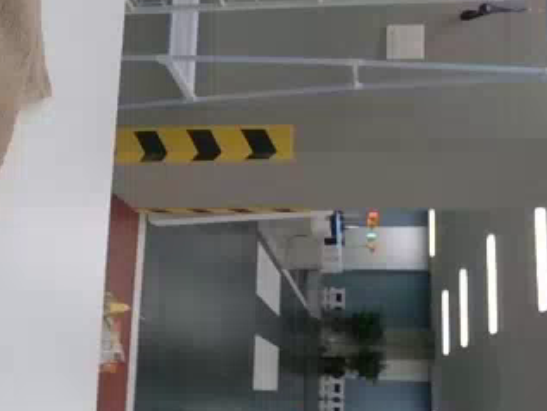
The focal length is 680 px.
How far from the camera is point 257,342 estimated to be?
270.11 inches

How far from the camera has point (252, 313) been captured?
6496 mm

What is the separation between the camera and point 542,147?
2242mm

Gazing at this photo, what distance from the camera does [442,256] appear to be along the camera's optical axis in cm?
1000.2

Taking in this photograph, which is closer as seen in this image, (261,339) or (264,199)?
(264,199)

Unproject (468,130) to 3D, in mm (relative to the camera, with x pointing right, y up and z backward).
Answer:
(612, 233, -2215)

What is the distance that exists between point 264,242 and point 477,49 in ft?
17.25

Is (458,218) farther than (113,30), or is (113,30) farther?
(458,218)

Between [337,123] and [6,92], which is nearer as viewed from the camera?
[6,92]

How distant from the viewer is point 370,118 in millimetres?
2275

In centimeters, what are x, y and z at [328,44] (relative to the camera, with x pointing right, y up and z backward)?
(18.2, 54.4, -236.9)

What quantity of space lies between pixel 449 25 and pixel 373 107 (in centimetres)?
37.0

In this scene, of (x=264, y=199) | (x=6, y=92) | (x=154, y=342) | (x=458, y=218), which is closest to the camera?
(x=6, y=92)

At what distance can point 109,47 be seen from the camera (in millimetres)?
610

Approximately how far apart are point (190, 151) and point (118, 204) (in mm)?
708

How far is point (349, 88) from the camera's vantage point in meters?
2.16

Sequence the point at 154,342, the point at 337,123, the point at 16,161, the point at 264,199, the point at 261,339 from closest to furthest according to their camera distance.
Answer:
the point at 16,161 < the point at 337,123 < the point at 264,199 < the point at 154,342 < the point at 261,339

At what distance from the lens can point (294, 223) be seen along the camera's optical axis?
7532 mm

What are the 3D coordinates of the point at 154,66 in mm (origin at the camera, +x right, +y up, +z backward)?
(-419, 484, -2400)

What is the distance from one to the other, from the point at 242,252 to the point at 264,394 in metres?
2.06

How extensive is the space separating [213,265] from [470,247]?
5634mm

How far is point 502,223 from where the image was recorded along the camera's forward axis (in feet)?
26.05

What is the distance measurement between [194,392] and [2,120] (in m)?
4.06
